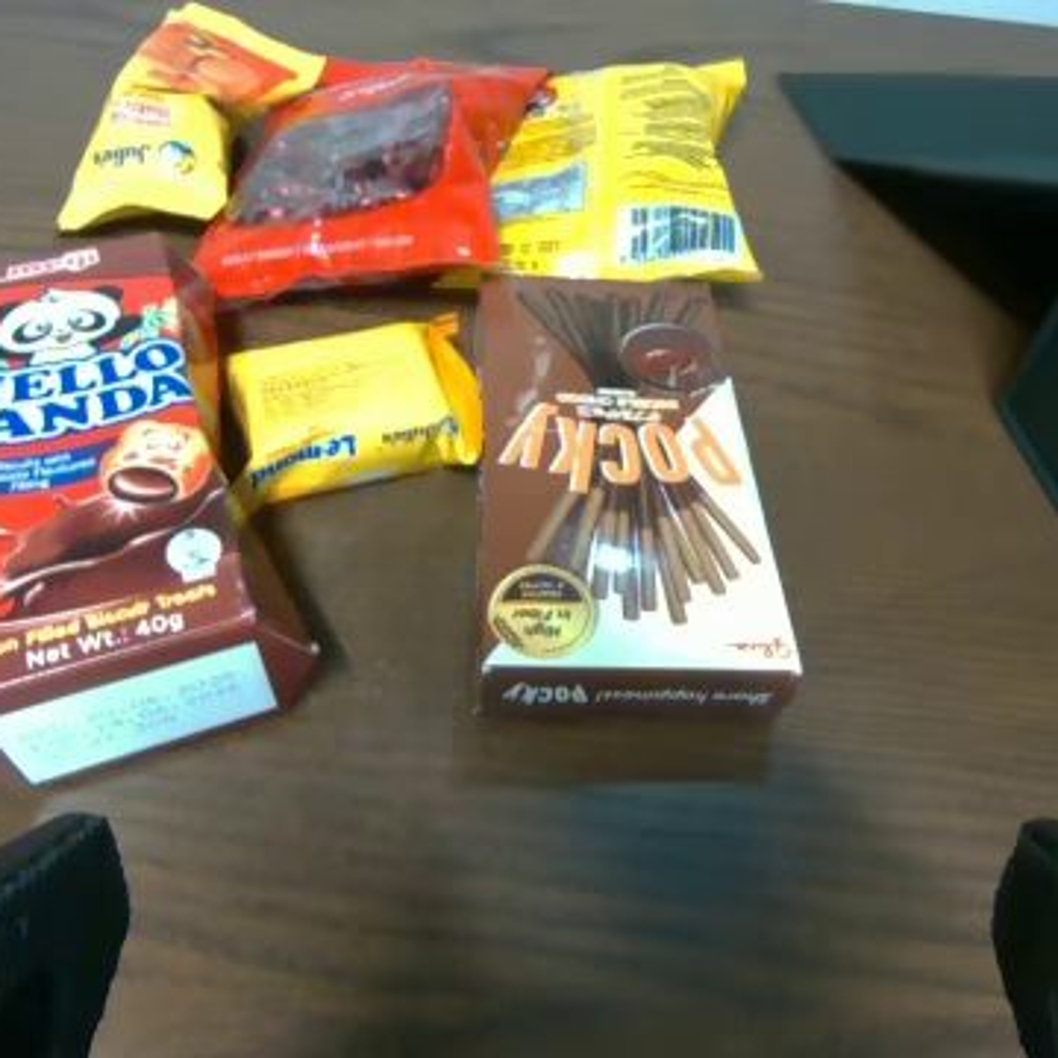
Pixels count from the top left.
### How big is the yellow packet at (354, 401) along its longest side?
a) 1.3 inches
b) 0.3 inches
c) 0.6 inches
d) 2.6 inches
d

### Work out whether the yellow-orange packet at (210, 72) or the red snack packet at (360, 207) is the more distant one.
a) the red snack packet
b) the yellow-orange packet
b

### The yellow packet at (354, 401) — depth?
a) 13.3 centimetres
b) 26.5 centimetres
b

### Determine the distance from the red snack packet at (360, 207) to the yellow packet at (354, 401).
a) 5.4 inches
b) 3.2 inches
b

